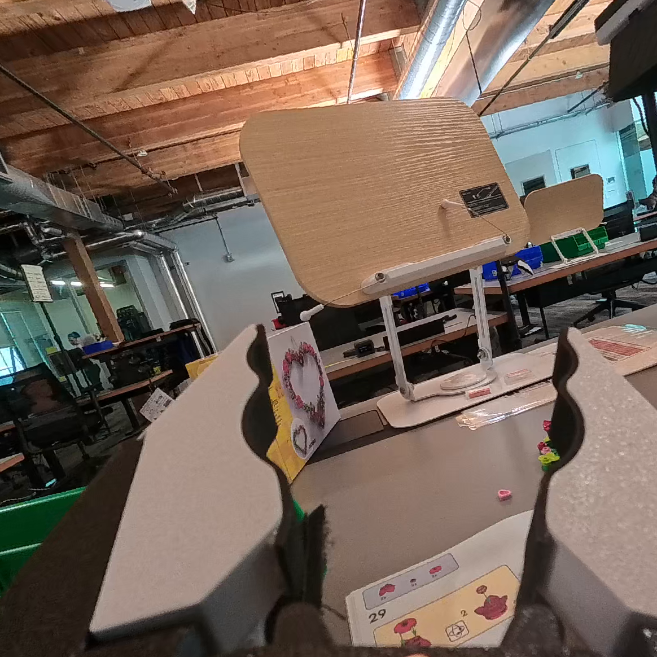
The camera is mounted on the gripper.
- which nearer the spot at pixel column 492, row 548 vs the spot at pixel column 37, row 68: the spot at pixel column 492, row 548
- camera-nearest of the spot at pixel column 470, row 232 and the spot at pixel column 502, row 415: the spot at pixel column 502, row 415
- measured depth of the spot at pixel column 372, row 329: 293.0 cm
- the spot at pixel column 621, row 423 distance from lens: 8.1 cm
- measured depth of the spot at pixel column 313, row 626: 5.6 cm
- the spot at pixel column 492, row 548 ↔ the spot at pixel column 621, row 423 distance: 19.0 cm
